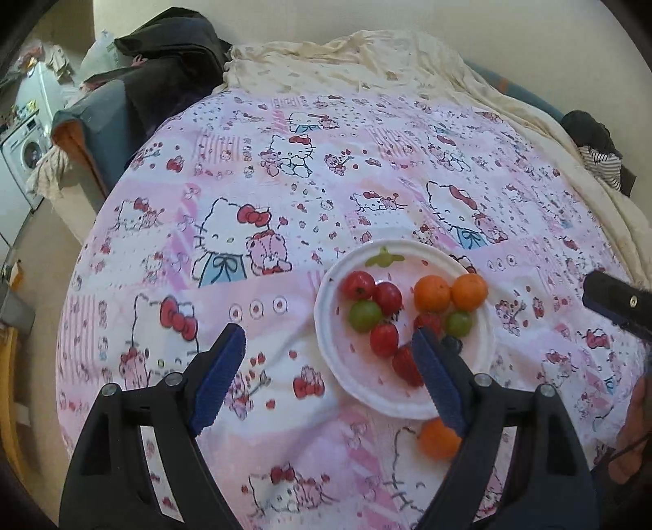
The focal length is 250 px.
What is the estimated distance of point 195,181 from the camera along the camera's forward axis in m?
0.306

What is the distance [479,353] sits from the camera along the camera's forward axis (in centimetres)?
21.6

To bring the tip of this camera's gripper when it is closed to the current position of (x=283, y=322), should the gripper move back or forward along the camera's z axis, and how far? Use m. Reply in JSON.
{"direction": "forward", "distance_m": 0.096}

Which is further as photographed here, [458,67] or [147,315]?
[458,67]

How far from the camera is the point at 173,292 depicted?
0.702 feet

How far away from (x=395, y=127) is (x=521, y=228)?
332 millimetres

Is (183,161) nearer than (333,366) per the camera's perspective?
No

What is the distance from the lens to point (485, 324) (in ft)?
0.765

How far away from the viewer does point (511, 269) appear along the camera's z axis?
28.0 cm

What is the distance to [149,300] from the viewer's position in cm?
20.0

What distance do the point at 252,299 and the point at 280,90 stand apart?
73.0cm

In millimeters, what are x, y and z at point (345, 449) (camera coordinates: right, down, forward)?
(15, 159, 168)

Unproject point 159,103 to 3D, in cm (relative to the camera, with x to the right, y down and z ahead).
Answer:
(-42.7, -40.0, 43.5)

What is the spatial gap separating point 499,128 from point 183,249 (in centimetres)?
94.9

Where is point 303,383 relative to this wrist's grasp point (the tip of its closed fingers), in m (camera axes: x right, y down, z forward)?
(-0.020, 0.068, 0.065)

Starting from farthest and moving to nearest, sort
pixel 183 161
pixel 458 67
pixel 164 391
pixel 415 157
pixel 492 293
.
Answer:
pixel 458 67 > pixel 415 157 > pixel 183 161 > pixel 492 293 > pixel 164 391

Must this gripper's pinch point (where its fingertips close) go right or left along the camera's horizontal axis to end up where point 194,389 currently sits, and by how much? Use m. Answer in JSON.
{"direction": "left", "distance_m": 0.043}

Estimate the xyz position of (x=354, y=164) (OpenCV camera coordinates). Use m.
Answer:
(0.045, -0.160, 0.392)

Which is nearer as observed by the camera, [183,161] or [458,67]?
[183,161]

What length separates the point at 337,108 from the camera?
0.546 m

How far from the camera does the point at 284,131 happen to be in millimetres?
439

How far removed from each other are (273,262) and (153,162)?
24.7 centimetres

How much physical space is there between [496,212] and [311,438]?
1.353ft

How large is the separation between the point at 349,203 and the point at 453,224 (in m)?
0.152

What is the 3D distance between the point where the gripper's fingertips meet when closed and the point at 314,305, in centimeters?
10.7

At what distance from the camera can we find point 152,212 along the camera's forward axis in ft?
0.836

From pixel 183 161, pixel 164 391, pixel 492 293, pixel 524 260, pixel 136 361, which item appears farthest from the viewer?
pixel 183 161
